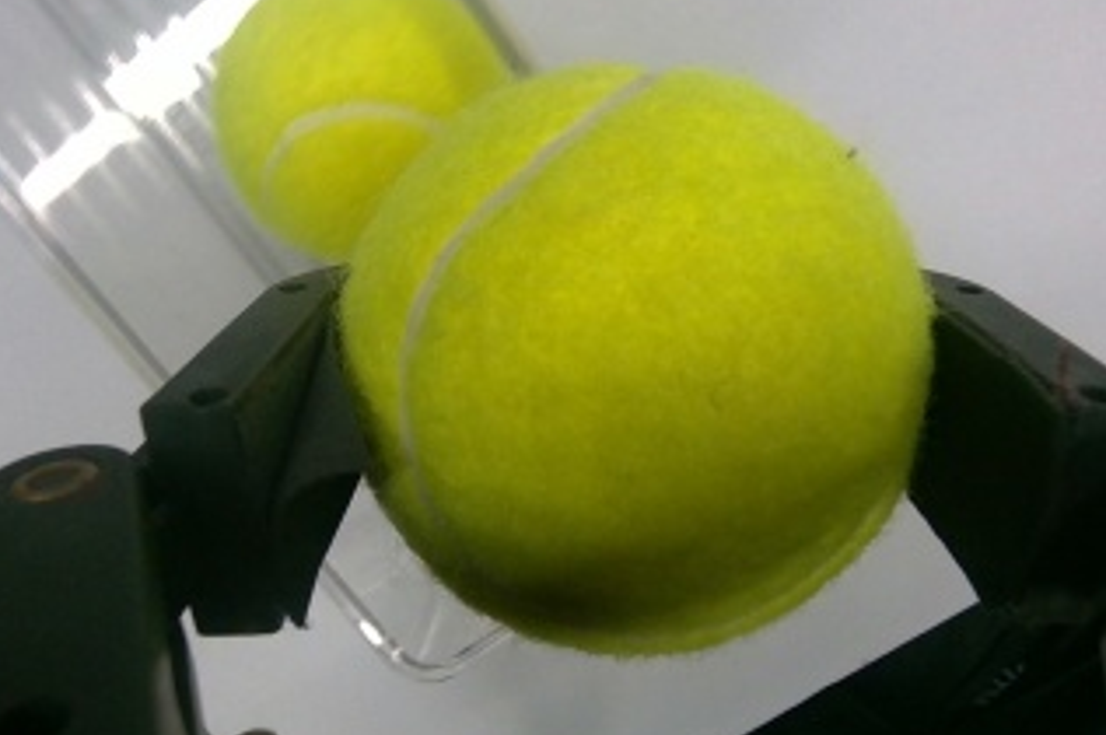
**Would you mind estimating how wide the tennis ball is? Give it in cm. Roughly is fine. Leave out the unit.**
7

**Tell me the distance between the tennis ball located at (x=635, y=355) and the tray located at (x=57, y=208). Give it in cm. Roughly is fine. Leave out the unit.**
21

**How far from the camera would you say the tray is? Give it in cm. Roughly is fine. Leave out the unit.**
21

